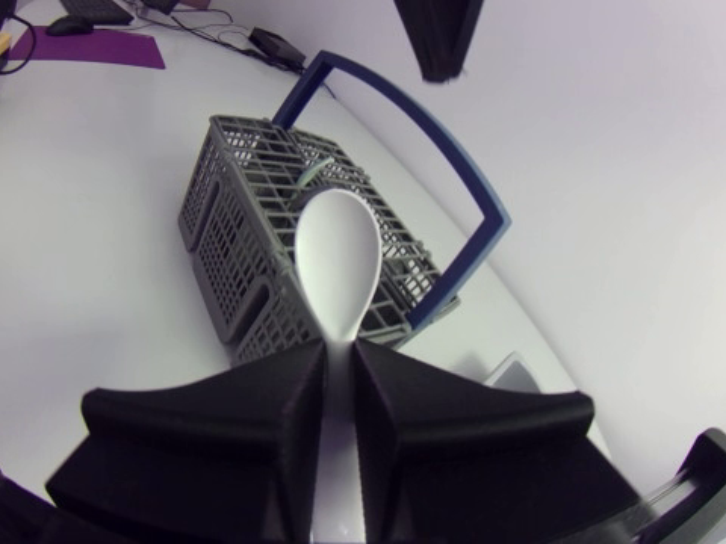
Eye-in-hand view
When you look at this photo, can you tell me which of the two, the surface at (516, 44) or the surface at (229, 50), is positioned farther away from the camera that took it? -> The farther one is the surface at (229, 50).
Would you say the surface at (428, 34) sits under 1.9 in away from the camera? (Y/N) -> N.
Find the difference in distance from the camera, the surface at (483, 295) versus the surface at (76, 239). (Unit: inches) -> Approximately 15.4 in.
Give the depth of the surface at (622, 241) relative to the camera. (Unit: inches) -> Somewhere near 21.7 in.
